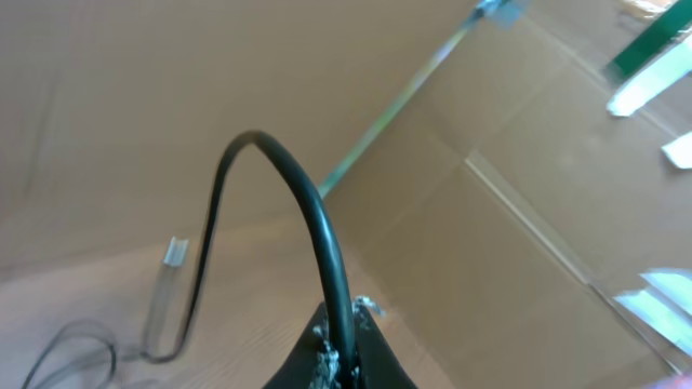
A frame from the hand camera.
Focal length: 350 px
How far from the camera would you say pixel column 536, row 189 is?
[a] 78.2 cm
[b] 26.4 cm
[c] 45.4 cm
a
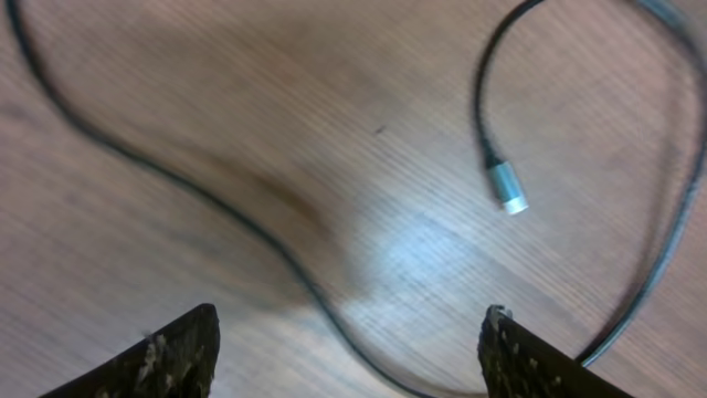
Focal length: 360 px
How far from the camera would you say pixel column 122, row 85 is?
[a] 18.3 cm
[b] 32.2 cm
a
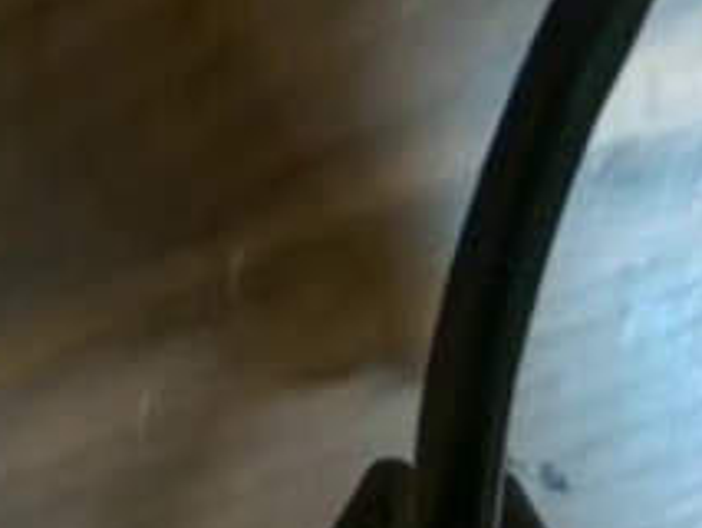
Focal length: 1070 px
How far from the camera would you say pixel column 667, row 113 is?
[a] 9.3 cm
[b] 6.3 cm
a
